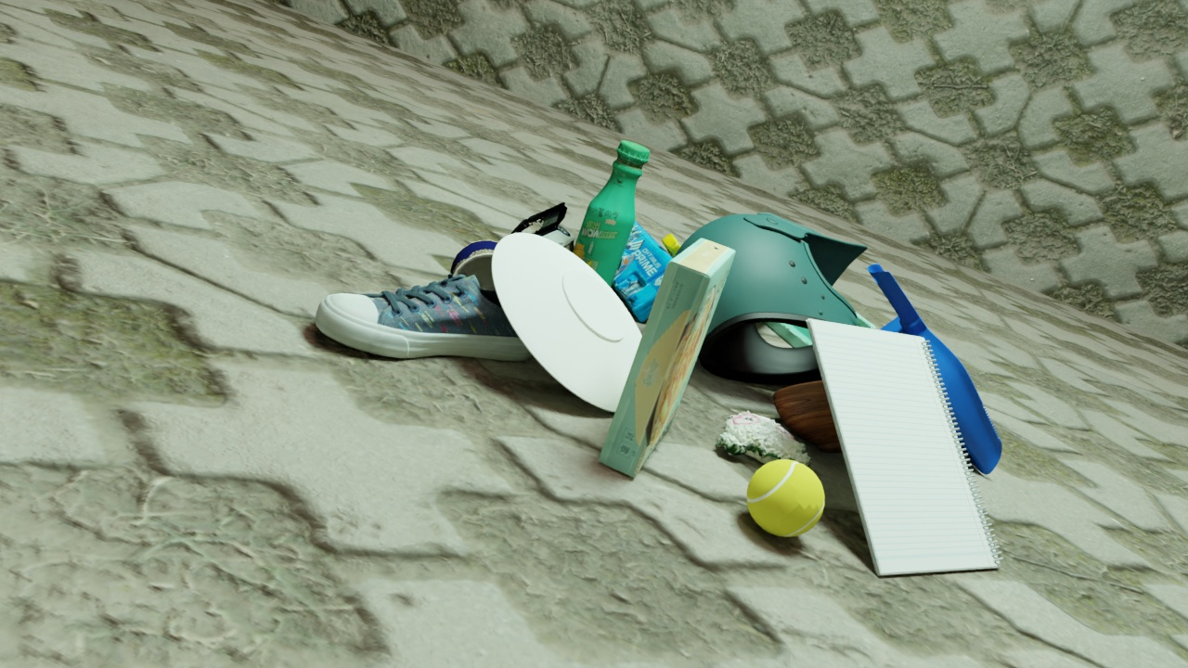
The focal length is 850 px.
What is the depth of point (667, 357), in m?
0.753
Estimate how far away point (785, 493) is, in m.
0.697
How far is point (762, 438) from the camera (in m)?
0.861
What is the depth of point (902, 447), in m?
0.816
